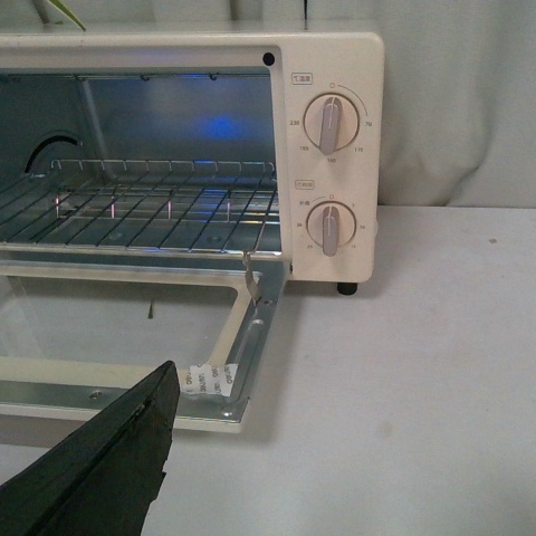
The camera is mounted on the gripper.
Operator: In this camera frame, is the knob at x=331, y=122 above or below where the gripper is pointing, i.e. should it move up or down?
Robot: Up.
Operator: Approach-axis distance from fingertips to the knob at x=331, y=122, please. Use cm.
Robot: 21.7 centimeters.
